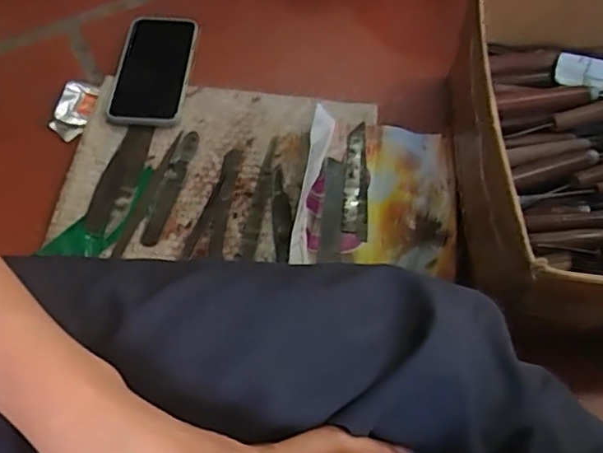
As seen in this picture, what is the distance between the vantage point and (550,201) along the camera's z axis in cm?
52.6

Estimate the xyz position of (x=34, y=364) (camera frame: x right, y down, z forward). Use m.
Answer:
(-0.110, 0.057, 0.248)

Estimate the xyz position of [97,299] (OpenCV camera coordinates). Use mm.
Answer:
(-102, 36, 300)

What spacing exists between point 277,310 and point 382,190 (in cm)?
31.7

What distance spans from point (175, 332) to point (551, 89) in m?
0.457

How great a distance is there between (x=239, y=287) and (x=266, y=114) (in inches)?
14.68

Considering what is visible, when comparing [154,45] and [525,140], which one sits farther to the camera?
[154,45]

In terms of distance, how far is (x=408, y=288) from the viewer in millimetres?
310

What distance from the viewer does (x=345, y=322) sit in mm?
296

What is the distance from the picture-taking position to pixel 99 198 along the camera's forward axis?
593mm

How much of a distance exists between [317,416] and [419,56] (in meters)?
0.501

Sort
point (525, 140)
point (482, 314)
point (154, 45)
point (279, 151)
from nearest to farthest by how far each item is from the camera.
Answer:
1. point (482, 314)
2. point (525, 140)
3. point (279, 151)
4. point (154, 45)

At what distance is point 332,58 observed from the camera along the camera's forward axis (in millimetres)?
726

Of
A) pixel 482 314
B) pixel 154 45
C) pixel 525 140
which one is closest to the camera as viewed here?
pixel 482 314

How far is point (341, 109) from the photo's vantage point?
653mm

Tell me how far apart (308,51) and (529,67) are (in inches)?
10.40

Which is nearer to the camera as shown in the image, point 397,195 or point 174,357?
point 174,357

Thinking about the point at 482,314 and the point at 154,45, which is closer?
the point at 482,314

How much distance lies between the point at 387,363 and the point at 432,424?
4.2 centimetres

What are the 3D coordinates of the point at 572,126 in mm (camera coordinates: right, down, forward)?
(260, -96, 568)

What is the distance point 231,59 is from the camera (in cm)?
75.0

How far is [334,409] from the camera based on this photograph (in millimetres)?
282

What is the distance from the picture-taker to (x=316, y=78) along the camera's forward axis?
0.735 m
